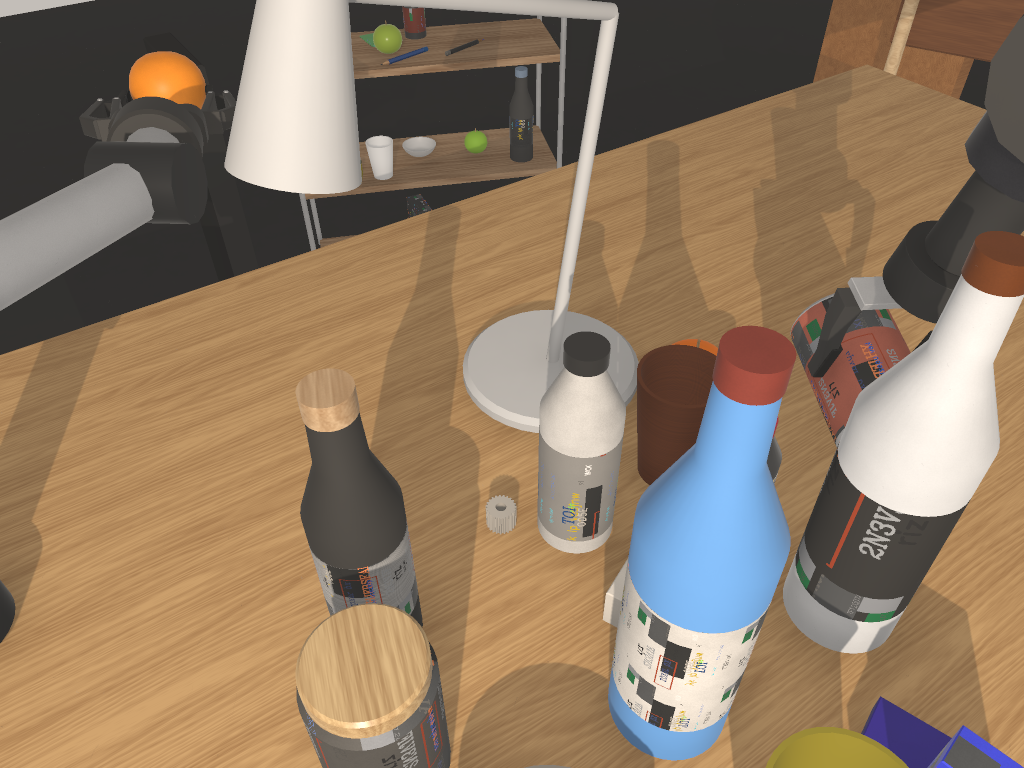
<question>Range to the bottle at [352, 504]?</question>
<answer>44.0 cm</answer>
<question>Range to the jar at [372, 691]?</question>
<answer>39.7 cm</answer>
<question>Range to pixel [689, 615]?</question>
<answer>38.7 cm</answer>
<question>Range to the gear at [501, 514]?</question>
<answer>61.3 cm</answer>
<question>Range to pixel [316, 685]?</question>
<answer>39.9 cm</answer>
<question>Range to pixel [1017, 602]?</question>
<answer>57.4 cm</answer>
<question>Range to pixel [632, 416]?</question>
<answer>71.7 cm</answer>
